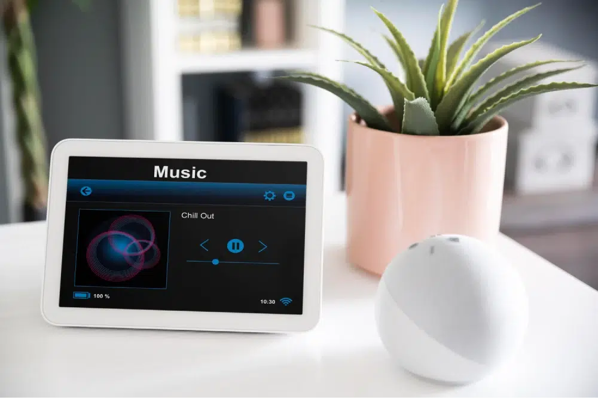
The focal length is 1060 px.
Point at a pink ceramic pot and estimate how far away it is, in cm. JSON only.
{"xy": [420, 189], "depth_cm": 81.5}
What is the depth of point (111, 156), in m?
0.788
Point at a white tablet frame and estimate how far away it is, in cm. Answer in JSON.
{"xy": [182, 316], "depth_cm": 76.6}
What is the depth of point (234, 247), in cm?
77.6
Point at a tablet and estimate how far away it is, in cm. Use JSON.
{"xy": [185, 235], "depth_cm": 77.8}
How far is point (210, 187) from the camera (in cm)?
78.4
